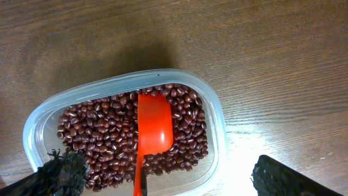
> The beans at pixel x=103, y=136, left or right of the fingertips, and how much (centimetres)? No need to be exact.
left by 7
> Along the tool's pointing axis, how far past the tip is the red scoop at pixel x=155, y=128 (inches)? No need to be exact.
2
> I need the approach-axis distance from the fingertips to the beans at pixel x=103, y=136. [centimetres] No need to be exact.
6
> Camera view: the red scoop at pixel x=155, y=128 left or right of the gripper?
left
